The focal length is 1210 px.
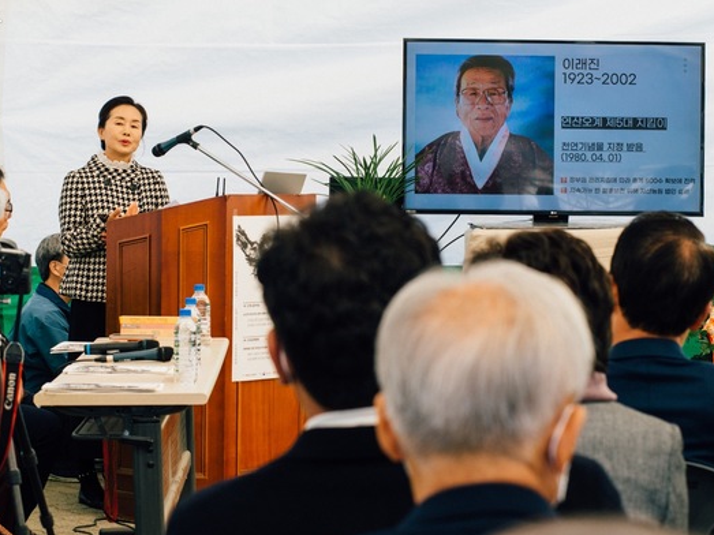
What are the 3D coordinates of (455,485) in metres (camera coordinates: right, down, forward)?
(0.07, 0.16, 0.88)

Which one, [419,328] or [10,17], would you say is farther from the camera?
[10,17]

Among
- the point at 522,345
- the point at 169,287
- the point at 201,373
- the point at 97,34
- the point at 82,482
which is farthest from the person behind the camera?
the point at 97,34

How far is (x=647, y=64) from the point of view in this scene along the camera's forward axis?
536cm

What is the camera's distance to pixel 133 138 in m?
4.86

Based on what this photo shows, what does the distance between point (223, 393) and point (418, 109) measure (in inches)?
66.1

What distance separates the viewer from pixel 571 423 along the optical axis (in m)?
0.95

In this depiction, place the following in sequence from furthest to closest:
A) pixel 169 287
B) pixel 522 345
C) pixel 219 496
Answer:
pixel 169 287, pixel 219 496, pixel 522 345

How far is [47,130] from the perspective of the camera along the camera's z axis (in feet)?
19.2

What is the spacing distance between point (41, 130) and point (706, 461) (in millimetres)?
4393

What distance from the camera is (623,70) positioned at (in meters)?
5.35

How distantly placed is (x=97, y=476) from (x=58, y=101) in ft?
6.28

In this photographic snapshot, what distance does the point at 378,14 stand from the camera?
19.5 feet

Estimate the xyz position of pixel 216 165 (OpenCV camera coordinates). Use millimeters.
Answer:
(-682, -493, 5869)

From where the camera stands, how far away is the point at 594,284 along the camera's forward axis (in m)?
1.80

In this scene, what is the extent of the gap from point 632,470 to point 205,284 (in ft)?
8.74

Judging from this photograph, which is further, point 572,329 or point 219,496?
point 219,496

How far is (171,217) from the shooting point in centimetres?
411

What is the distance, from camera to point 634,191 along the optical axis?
5.40 metres

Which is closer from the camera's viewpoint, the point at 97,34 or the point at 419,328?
the point at 419,328

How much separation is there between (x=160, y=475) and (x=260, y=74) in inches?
130

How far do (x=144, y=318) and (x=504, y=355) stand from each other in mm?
2959

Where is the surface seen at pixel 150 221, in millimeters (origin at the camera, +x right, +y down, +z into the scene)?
(-713, -158, 4175)
